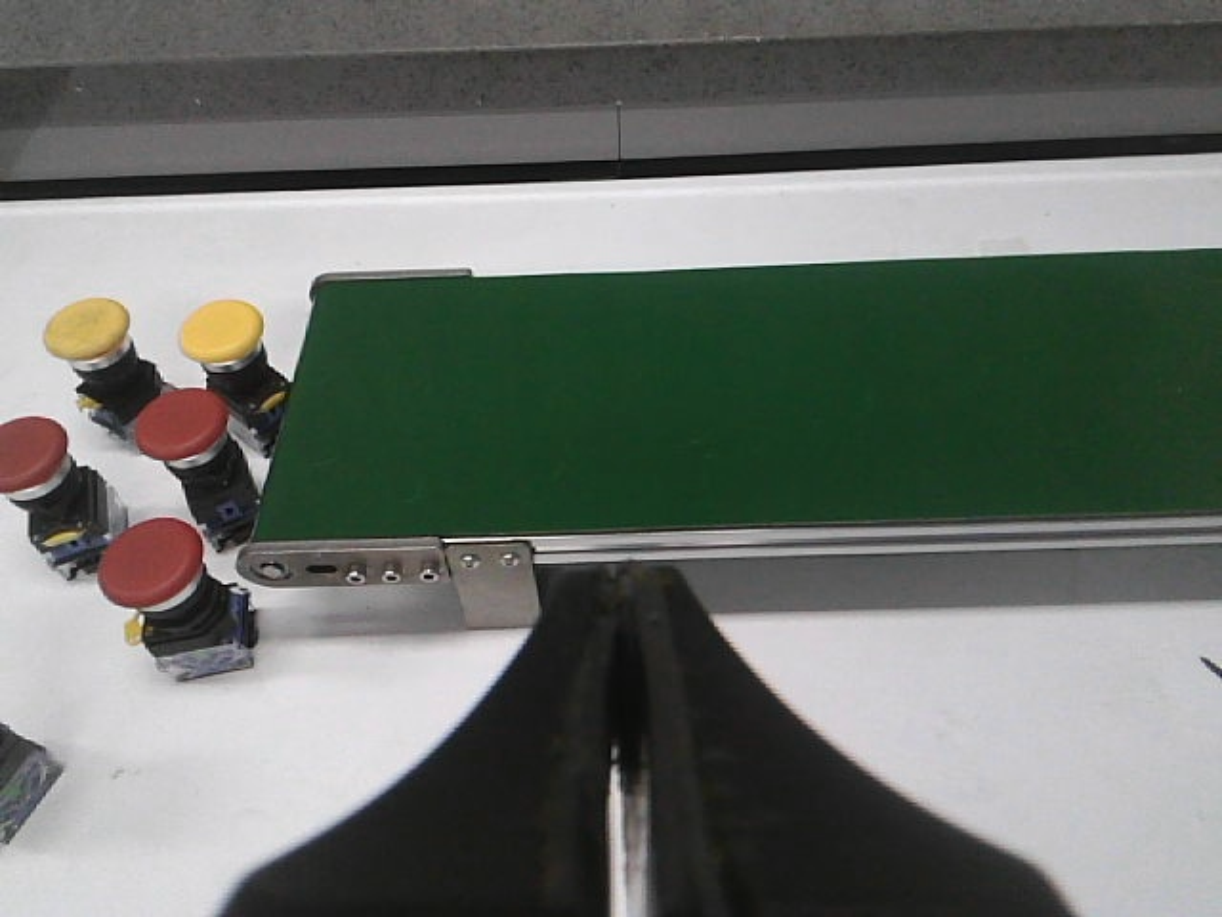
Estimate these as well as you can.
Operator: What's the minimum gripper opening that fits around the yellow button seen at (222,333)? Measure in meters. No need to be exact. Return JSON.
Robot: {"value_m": 0.04}
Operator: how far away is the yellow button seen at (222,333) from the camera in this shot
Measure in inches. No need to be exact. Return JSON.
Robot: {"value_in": 17}
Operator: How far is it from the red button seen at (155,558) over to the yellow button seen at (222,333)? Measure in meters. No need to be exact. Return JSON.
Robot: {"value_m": 0.12}
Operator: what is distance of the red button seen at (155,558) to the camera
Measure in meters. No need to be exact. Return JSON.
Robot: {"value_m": 0.36}
